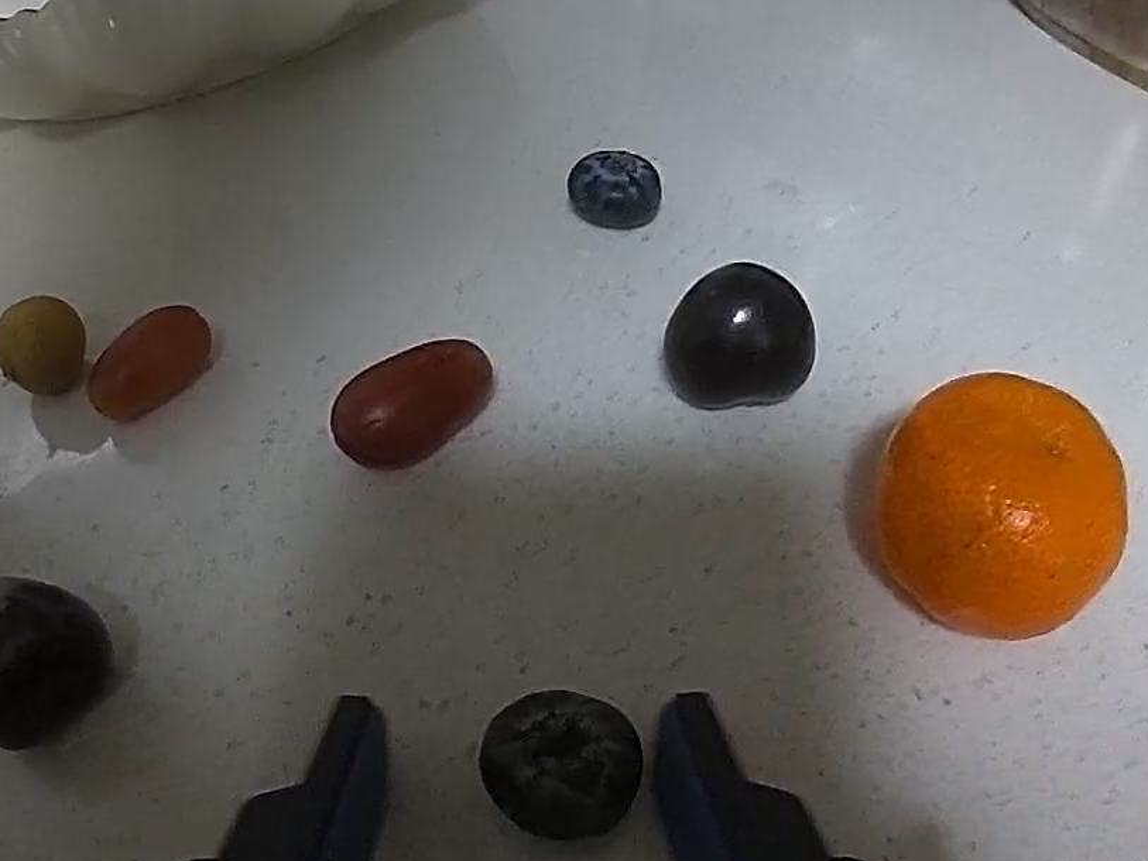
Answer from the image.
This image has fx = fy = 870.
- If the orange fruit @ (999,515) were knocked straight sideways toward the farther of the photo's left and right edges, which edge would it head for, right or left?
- left
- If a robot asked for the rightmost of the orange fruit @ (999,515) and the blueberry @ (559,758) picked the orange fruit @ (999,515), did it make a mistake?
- no
